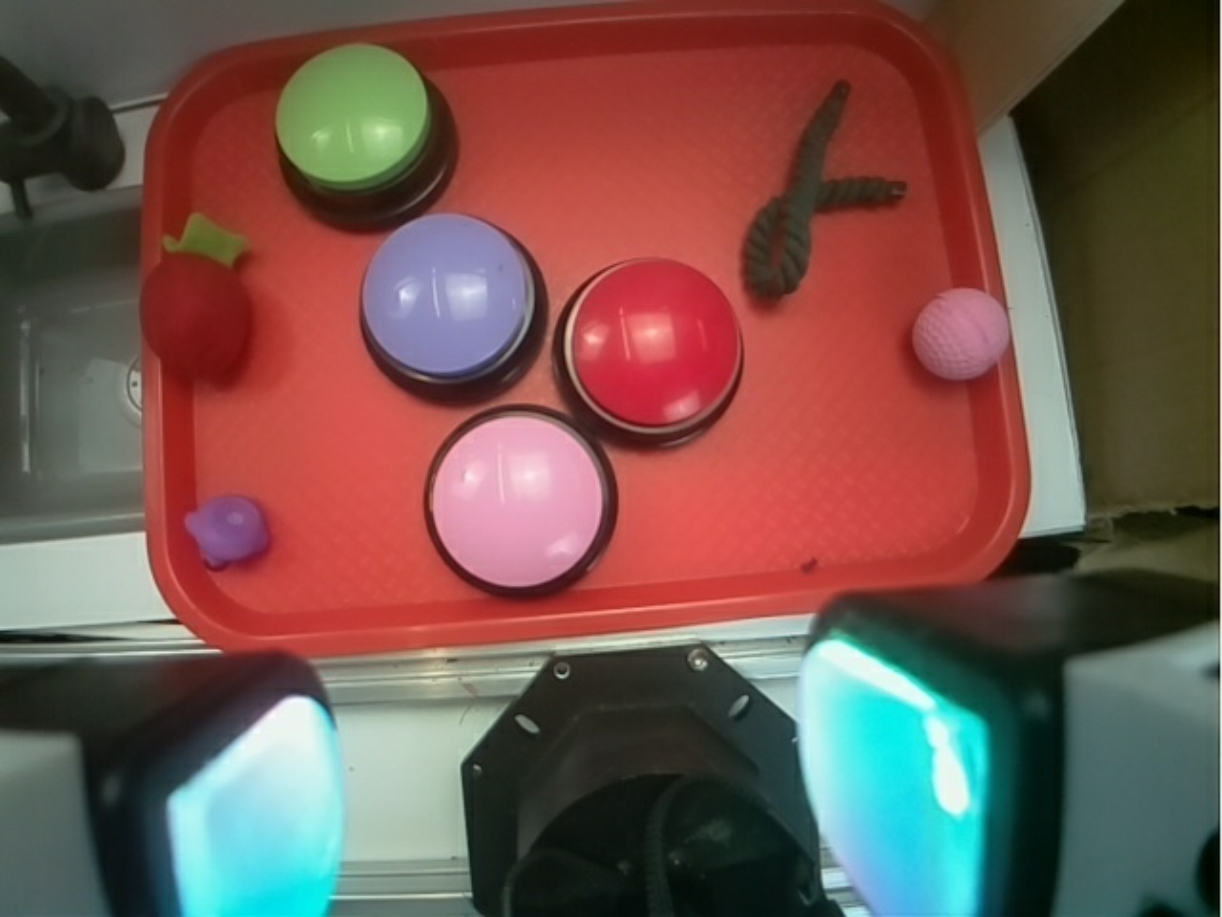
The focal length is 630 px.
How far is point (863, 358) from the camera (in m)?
0.301
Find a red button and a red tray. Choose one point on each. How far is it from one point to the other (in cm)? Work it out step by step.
Red button: pixel (650, 348), depth ~ 27.1 cm
Red tray: pixel (955, 480), depth ~ 29.7 cm
Offset across the image ~ 16.1 cm
Depth offset = 29.7 - 27.1 = 2.6 cm
Distance = sqrt(offset across the image**2 + depth offset**2) = sqrt(16.1**2 + 2.6**2) = 16.3 cm
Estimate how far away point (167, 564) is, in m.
0.288
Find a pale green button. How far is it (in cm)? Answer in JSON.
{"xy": [358, 125], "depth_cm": 28.5}
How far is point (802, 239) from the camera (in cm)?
29.7
